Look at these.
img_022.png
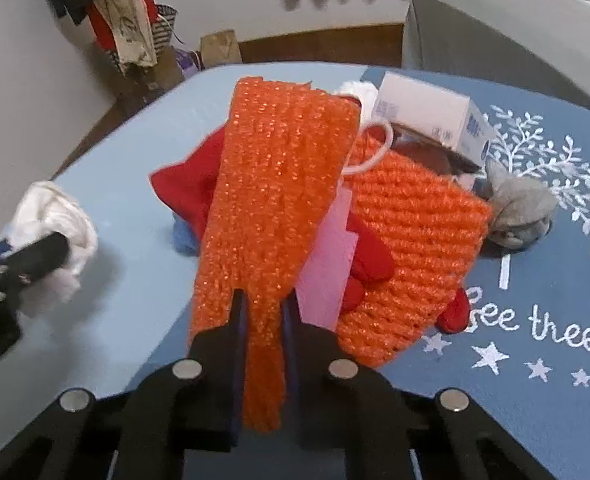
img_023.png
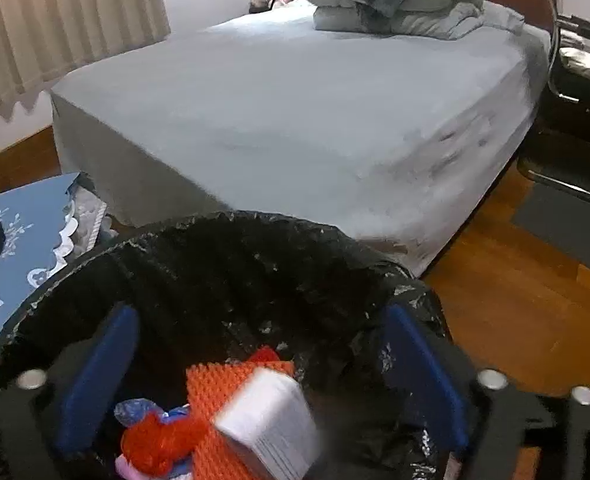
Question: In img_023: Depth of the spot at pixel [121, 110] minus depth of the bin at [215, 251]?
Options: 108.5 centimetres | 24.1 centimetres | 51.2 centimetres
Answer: 51.2 centimetres

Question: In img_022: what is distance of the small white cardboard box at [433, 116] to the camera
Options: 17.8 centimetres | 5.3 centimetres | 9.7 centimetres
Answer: 17.8 centimetres

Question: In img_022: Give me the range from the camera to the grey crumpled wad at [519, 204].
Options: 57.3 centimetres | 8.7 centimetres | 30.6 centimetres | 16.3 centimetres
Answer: 16.3 centimetres

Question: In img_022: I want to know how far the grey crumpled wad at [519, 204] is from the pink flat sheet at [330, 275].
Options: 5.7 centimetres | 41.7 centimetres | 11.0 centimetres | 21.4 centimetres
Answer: 11.0 centimetres

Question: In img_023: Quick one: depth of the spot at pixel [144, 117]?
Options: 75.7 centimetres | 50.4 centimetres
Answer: 75.7 centimetres

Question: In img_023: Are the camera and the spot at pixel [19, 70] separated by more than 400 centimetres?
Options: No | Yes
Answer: No

